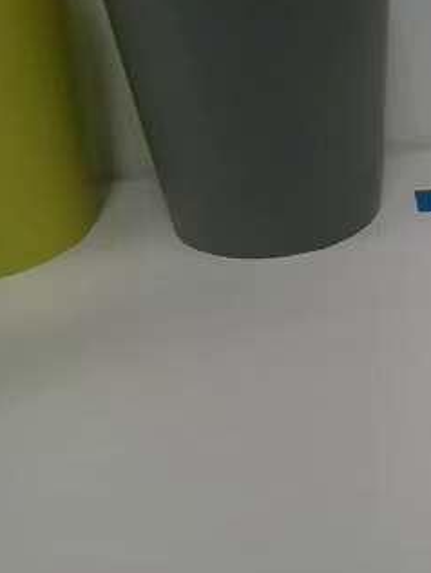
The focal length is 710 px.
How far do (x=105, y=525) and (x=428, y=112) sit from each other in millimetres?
436

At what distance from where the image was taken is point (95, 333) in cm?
42.5

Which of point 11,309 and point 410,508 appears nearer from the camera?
point 410,508

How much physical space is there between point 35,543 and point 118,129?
1.292 feet

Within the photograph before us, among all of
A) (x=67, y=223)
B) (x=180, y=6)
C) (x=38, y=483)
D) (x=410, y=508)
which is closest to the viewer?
(x=410, y=508)

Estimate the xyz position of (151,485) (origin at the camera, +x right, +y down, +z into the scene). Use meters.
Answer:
(-0.027, 0.086, 0.313)

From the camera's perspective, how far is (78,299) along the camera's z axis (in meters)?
0.462

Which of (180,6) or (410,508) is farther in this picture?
(180,6)

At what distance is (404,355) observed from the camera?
14.31 inches

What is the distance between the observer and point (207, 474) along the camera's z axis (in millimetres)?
313

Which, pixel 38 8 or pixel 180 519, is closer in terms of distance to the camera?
pixel 180 519

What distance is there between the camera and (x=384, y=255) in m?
0.453

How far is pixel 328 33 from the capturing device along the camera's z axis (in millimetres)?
398

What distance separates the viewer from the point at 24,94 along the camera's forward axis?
0.463m

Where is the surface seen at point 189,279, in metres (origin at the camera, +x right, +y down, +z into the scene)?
(-0.017, -0.005, 0.465)

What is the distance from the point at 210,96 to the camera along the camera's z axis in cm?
41.5

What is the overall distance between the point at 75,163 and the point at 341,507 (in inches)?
13.11

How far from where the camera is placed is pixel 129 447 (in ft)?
1.101

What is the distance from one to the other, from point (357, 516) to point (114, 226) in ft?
1.090

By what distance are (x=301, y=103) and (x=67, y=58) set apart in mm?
184

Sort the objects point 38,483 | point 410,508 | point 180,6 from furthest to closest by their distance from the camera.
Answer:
point 180,6 > point 38,483 > point 410,508

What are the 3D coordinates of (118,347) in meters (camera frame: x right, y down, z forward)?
(-0.054, 0.034, 0.408)

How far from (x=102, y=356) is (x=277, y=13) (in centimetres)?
21.4
